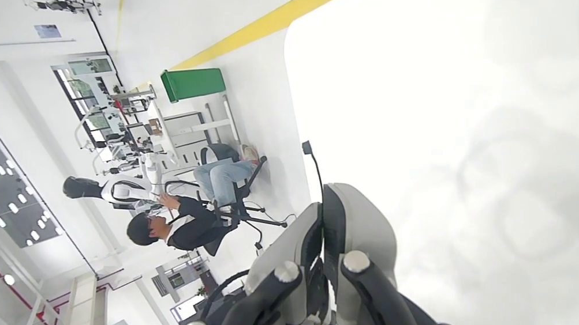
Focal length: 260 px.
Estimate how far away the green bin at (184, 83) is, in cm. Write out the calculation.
Real size: about 47.6 cm
Edge pixels: (164, 87), (221, 75)
Size in the image = sqrt((221 - 164)^2 + (87 - 75)^2) = 58 px
Distance from the camera = focal length * real size / size in the image = 260 * 47.6 / 58 = 213.4 cm
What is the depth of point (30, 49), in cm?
464.0
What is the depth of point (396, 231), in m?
0.361
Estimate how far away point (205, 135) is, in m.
3.301
